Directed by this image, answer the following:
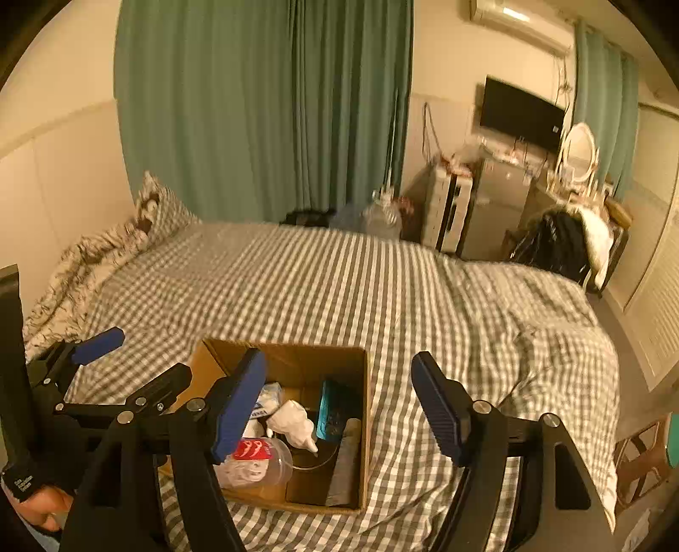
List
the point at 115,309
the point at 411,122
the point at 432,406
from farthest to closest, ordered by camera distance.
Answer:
the point at 411,122
the point at 115,309
the point at 432,406

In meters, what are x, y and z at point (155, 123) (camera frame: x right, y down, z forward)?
(-0.728, -0.639, 0.690)

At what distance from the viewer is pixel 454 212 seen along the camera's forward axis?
162.2 centimetres

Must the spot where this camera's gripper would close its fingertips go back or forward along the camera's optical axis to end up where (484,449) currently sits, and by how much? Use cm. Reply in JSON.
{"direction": "back", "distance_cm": 7.2}

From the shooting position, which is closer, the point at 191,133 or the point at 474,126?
the point at 191,133

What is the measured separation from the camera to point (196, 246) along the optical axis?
64.1cm

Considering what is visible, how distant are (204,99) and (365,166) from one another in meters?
1.463

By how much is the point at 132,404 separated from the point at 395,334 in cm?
39.8

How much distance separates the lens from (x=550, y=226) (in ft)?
3.002

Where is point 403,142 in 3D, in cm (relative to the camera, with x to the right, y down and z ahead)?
(51.4, -114.2, 182.3)

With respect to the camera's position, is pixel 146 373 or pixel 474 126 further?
pixel 474 126

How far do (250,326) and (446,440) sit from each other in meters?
0.415

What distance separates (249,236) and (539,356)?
2.390 ft

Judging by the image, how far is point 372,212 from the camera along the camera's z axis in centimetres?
158.3

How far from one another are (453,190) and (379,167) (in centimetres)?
74.7

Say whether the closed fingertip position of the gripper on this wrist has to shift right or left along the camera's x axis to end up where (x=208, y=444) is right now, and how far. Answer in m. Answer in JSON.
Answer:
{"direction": "left", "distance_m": 0.041}

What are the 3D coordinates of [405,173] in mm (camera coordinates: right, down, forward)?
(542, -917, 1975)

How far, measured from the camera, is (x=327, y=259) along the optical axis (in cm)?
58.8

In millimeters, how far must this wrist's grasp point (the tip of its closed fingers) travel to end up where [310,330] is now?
317

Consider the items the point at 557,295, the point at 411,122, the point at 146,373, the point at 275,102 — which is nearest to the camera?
the point at 146,373

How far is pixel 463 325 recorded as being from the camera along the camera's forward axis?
0.442 meters

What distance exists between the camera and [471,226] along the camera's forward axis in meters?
1.677

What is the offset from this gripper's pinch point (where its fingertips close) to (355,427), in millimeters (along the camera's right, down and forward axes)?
(18, 130, 146)

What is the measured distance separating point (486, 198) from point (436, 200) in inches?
14.82

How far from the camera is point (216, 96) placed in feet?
3.148

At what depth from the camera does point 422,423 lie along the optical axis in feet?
1.113

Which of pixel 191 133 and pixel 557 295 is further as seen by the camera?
pixel 191 133
